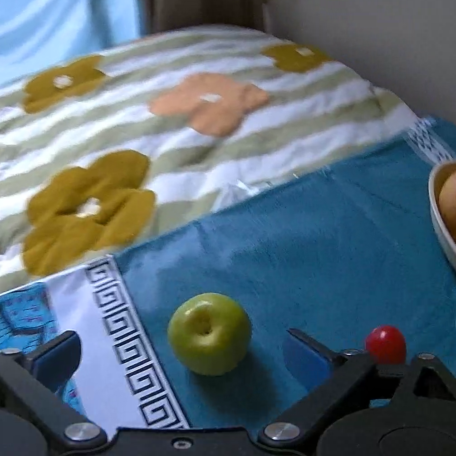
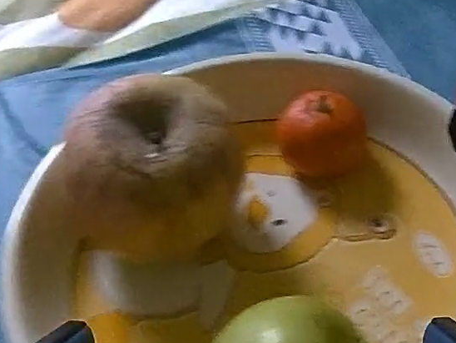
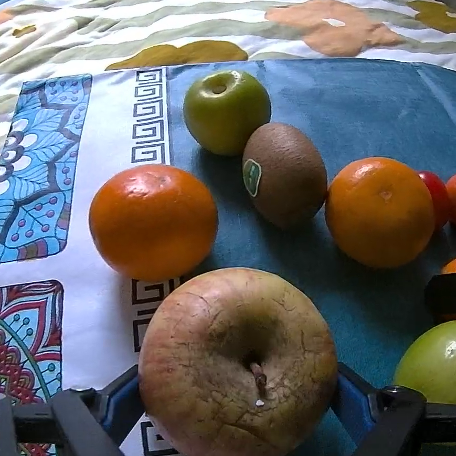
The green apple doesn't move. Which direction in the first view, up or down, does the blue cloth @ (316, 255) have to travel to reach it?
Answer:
down
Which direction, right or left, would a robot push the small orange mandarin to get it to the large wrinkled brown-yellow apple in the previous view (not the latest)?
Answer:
left
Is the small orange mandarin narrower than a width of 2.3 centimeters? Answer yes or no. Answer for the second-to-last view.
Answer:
no
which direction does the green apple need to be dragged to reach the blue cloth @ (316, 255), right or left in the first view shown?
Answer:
right
